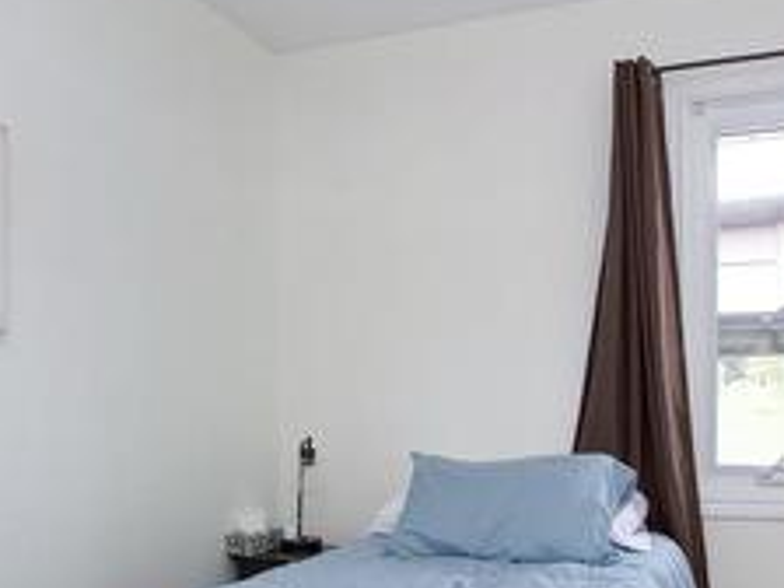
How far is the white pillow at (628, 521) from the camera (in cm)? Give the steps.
Edges: (635, 490), (635, 552)
True size ~ 18.8 cm
Size in pixels = 552 - 490 = 62 px
Focal length ~ 870 px
Depth = focal length * true size / size in pixels = 870 * 18.8 / 62 = 263.8 cm
